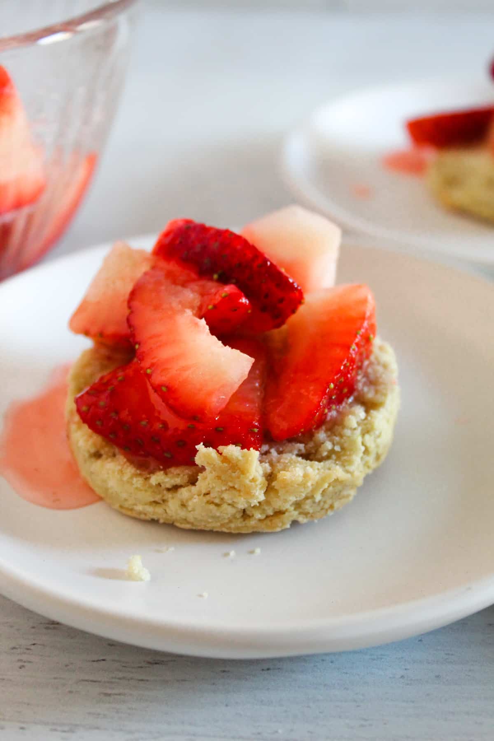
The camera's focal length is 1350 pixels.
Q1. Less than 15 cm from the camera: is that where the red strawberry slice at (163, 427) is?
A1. no

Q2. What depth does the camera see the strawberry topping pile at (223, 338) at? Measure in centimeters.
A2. Roughly 29.6 cm.

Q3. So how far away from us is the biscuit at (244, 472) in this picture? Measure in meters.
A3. The camera is 0.275 m from the biscuit at (244, 472).

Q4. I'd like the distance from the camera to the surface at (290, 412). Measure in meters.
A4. It's about 0.285 m away.

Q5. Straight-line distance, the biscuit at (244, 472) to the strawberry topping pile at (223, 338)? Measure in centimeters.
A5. I get 3.6 cm.

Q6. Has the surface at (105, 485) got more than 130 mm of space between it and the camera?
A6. yes

